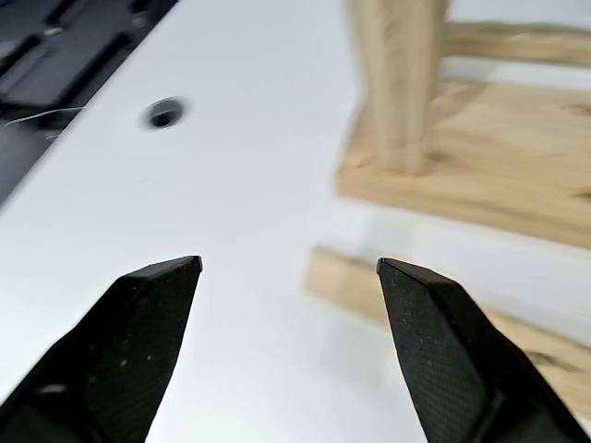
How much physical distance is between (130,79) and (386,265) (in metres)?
0.491

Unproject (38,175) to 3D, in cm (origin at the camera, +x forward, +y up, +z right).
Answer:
(35.1, 8.4, -32.4)

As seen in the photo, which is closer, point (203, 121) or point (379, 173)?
point (379, 173)

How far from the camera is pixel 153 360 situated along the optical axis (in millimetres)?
69

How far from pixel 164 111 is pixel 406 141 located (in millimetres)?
324

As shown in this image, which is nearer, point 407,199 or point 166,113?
point 407,199

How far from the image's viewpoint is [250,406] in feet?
0.646

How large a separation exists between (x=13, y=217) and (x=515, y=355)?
0.464 meters

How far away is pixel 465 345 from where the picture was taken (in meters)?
0.056

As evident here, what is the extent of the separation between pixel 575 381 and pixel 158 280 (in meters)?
0.213

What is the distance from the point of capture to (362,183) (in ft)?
0.779

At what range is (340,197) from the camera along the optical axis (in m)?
0.265

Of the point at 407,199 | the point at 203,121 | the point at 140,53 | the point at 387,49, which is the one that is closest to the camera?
the point at 387,49

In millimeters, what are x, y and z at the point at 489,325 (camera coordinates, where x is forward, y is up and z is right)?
(60, -18, 42)

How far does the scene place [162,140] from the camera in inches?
13.54

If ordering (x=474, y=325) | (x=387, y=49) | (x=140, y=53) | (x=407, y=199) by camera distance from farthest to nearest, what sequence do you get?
(x=140, y=53) > (x=407, y=199) > (x=387, y=49) > (x=474, y=325)

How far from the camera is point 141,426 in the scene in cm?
6.4

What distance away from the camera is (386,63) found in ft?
0.451

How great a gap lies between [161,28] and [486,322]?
625mm

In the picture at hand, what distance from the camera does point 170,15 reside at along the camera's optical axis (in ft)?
1.616

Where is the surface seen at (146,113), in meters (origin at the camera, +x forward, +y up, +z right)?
(0.374, 0.172, -0.198)

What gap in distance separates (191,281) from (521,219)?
225 millimetres

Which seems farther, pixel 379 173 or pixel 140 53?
pixel 140 53
